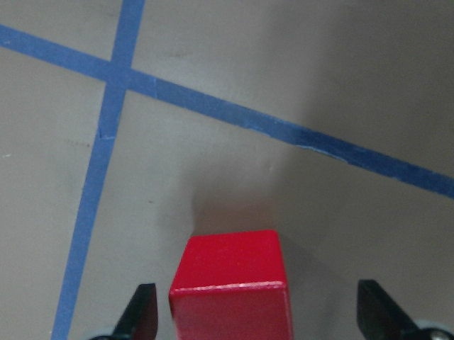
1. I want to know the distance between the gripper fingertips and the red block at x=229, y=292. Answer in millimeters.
32 millimeters.
